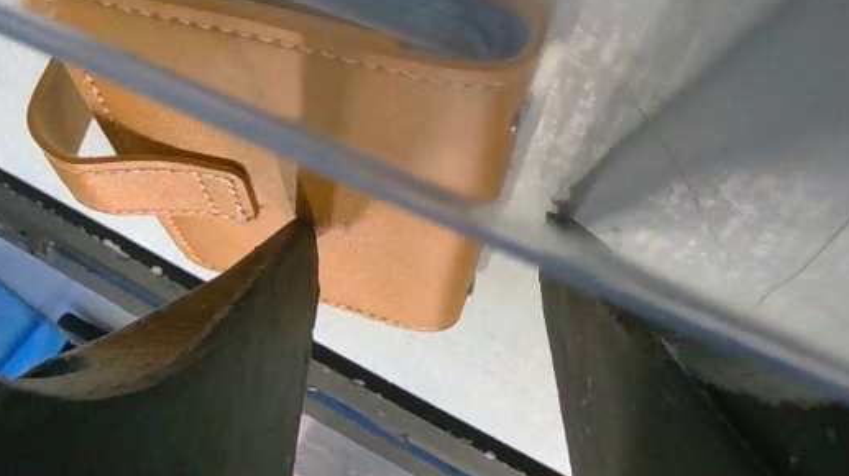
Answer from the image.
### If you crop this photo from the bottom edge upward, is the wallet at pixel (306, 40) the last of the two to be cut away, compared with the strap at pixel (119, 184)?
yes

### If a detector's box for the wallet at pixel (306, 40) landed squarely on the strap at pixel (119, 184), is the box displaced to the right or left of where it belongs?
left

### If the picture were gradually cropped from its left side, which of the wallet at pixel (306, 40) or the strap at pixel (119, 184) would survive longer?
the wallet

